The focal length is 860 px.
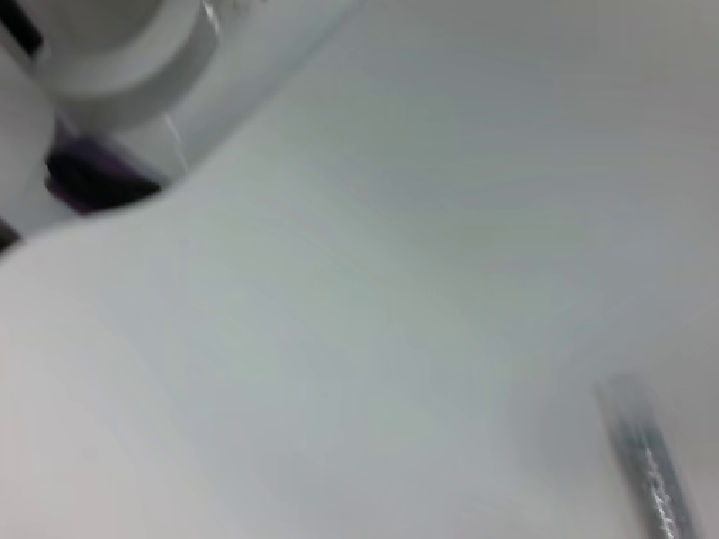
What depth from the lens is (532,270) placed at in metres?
0.297

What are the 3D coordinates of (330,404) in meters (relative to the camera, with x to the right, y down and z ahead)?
(-0.010, 0.045, 0.285)

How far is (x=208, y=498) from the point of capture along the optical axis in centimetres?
27.8

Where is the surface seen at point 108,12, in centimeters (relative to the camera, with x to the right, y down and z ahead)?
(-19.4, -20.0, 67.8)

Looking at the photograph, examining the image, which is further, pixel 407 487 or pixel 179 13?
pixel 179 13

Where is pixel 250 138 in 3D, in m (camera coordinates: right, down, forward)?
(-0.038, -0.045, 0.300)

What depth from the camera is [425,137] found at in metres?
0.303

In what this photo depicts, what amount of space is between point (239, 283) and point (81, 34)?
1.525 feet

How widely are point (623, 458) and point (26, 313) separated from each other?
20.2 centimetres

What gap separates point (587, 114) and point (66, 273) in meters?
0.189

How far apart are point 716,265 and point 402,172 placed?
0.114m

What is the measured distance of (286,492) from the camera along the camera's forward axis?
0.280 meters

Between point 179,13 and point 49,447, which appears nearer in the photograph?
point 49,447

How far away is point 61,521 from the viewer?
10.82 inches

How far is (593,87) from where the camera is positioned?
310mm

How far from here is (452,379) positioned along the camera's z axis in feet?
0.947

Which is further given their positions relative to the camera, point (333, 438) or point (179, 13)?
point (179, 13)

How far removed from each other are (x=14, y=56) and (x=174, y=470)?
1.521ft

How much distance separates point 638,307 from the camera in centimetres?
29.6

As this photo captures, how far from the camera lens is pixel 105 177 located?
29.54 inches

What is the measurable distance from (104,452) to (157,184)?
0.511 meters
